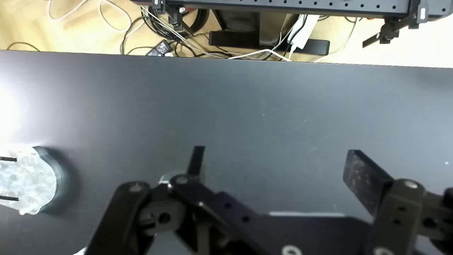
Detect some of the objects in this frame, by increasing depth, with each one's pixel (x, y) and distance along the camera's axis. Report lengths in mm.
white power strip: [302, 30], 1367 mm
black cable: [201, 18], 1490 mm

